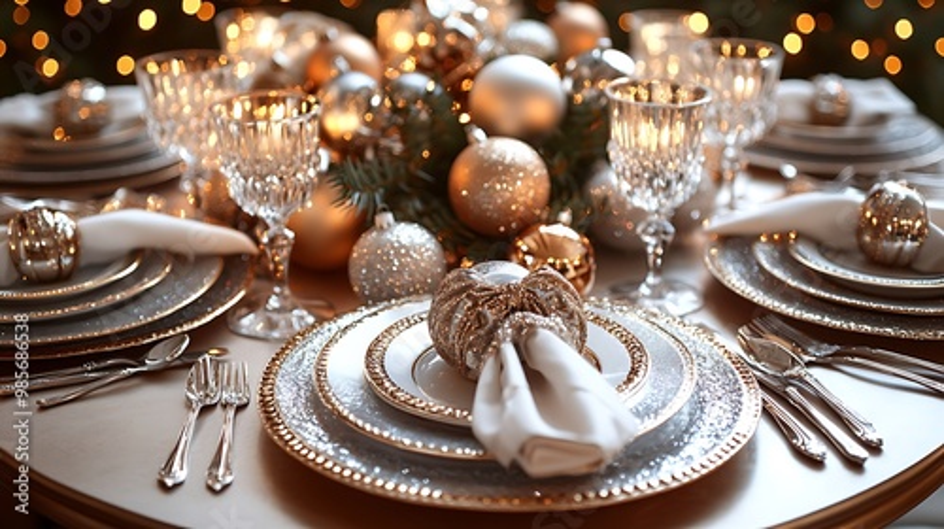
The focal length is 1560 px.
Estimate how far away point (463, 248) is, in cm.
136.9
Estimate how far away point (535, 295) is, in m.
1.060
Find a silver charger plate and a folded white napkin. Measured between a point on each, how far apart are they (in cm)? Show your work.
Silver charger plate: pixel (493, 482), depth ≈ 96.5 cm
Folded white napkin: pixel (548, 409), depth ≈ 98.8 cm
Difference in the image plane ≈ 5.6 cm
Depth difference = 98.8 - 96.5 = 2.3 cm
Total distance = sqrt(difference in the image plane^2 + depth difference^2) = sqrt(5.6^2 + 2.3^2) = 6.1 cm
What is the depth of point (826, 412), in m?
1.083
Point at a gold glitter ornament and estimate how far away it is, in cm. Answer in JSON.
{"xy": [493, 307], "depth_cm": 105.6}
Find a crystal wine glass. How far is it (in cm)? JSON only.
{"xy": [270, 191], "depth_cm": 126.5}
